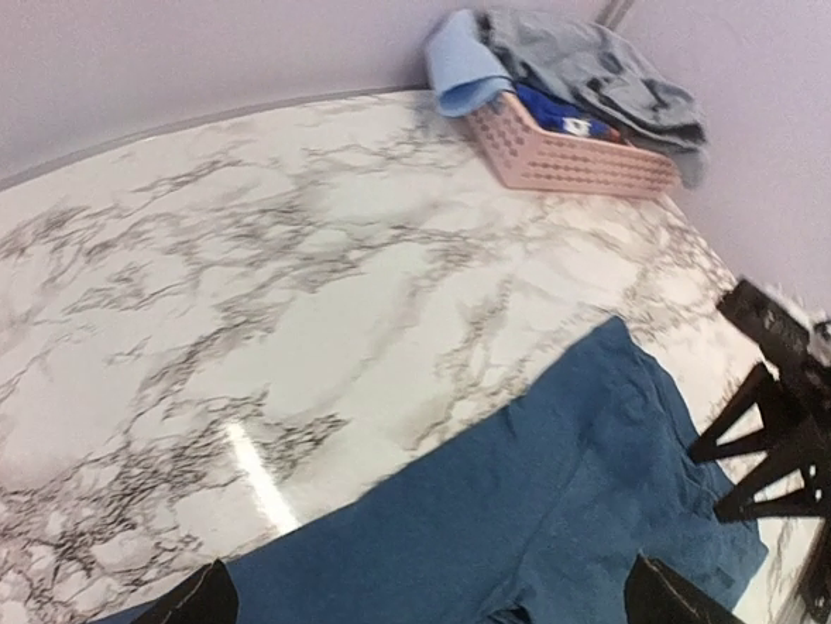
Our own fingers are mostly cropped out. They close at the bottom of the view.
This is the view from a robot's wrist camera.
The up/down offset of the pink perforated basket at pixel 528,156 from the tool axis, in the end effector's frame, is 78 millimetres up.
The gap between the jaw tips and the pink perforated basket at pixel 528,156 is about 424 millimetres.
